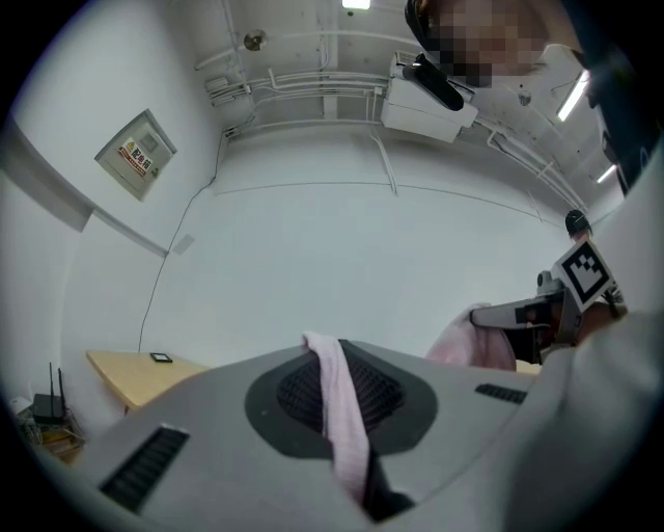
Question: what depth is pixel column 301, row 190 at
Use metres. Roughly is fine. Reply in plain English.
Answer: Pixel column 301, row 190 sits about 1.16 m away.

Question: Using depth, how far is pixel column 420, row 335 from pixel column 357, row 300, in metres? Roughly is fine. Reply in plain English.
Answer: It comes to 0.42 m.

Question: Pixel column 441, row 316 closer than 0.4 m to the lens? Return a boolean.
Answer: False

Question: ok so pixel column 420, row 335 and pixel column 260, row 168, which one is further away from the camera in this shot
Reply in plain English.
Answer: Pixel column 260, row 168 is the more distant one.

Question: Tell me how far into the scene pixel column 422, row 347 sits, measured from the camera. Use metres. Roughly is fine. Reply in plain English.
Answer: 0.76 m from the camera.

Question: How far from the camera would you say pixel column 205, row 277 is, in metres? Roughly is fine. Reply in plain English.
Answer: Looks like 0.91 m.

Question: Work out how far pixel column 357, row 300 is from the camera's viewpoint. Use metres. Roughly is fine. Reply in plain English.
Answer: That's 0.87 m.

